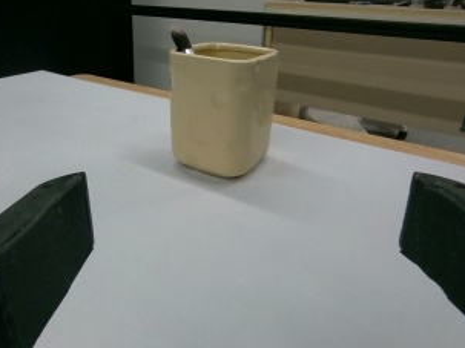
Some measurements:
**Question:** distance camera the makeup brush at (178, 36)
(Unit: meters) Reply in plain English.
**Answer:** From where the picture was taken, the makeup brush at (178, 36) is about 0.292 meters away.

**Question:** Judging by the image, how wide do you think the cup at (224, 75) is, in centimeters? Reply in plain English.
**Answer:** From the image, the width of the cup at (224, 75) is estimated at 9.3 centimeters.

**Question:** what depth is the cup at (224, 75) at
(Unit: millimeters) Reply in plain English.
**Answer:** The camera is separated from the cup at (224, 75) by 260 millimeters.

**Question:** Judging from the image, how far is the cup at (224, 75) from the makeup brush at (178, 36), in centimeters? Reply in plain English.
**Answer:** Measured in 3D, the distance from the cup at (224, 75) to the makeup brush at (178, 36) is 6.7 centimeters.

